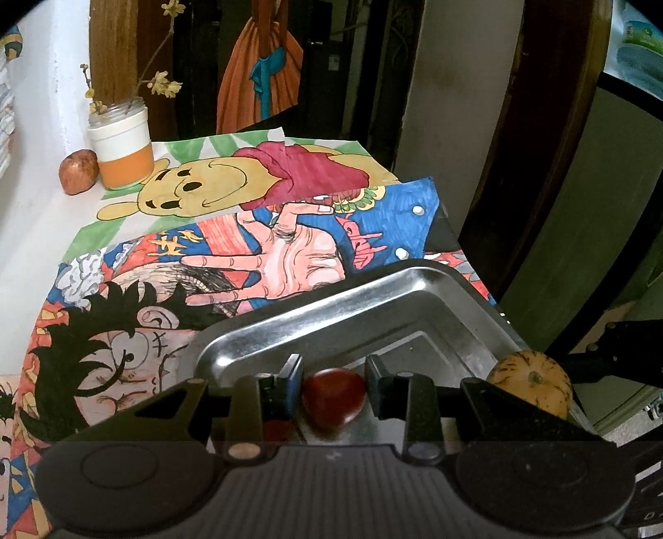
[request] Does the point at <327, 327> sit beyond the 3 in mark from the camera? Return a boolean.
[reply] true
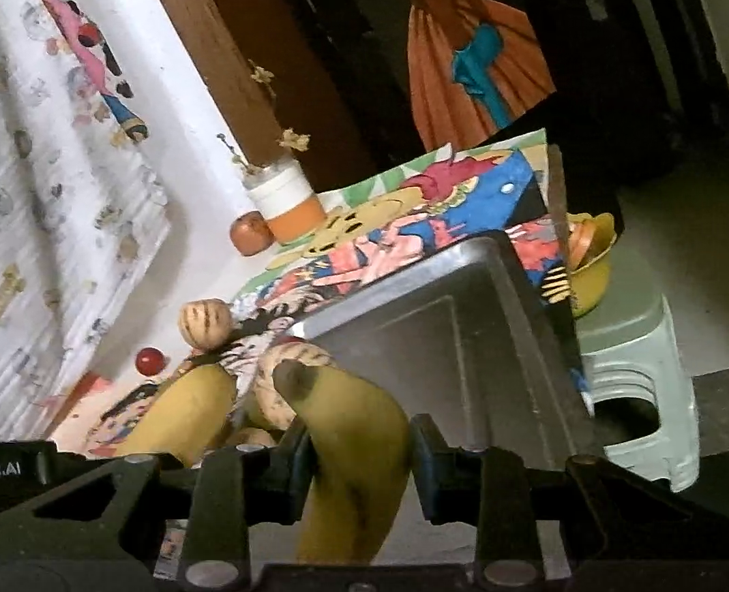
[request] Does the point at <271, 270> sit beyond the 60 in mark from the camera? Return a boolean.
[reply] false
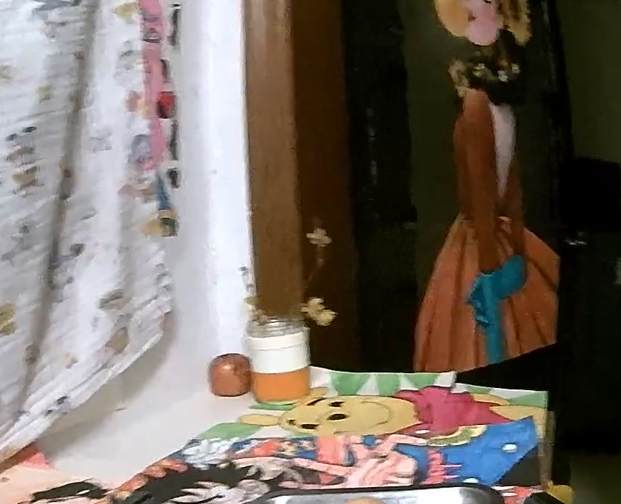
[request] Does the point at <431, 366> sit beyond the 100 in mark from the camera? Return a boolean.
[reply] false
